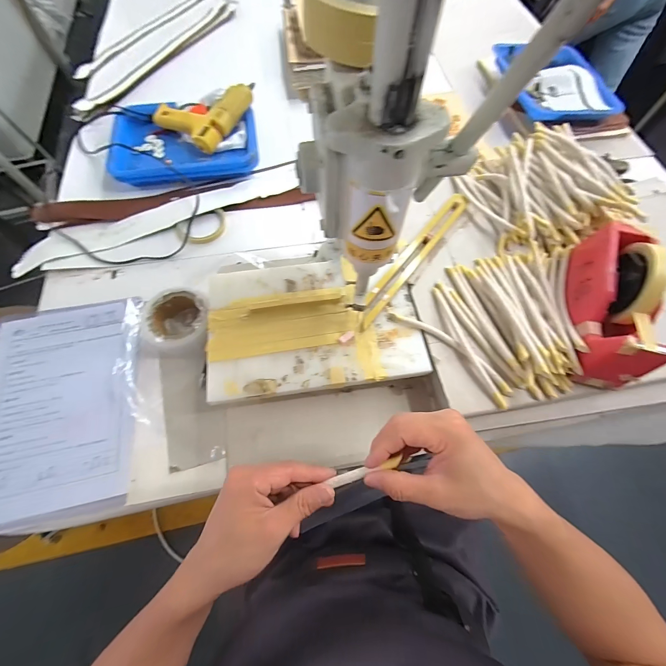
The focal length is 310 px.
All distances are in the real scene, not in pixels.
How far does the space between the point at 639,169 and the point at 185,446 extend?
97.2 centimetres

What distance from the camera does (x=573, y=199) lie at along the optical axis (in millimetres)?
477

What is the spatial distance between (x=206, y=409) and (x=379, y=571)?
34.5 centimetres

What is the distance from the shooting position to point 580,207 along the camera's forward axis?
0.473m

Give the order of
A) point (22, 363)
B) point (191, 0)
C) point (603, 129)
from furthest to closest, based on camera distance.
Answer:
point (191, 0)
point (603, 129)
point (22, 363)

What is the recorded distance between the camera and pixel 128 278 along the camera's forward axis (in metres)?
0.539

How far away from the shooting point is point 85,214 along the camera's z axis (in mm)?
581

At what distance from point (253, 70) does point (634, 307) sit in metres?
0.894

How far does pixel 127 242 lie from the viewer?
566 millimetres

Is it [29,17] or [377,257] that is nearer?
[377,257]

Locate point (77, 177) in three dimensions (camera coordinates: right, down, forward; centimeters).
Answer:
(-49.6, -30.2, 61.1)

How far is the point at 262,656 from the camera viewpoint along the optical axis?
28.8cm

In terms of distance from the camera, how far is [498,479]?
0.259 metres

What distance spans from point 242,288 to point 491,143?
649 mm

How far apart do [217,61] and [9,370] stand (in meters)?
0.798

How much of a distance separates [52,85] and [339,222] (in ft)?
6.979

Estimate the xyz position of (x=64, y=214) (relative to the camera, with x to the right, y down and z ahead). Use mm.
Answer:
(-489, -217, 574)

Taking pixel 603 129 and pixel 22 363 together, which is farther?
pixel 603 129

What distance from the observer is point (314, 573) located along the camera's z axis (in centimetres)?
45.5

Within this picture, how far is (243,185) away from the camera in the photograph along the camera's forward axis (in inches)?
23.90

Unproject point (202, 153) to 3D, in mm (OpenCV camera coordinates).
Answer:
(-261, -361, 632)

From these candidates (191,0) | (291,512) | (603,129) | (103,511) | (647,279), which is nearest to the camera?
(291,512)

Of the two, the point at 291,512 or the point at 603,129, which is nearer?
the point at 291,512
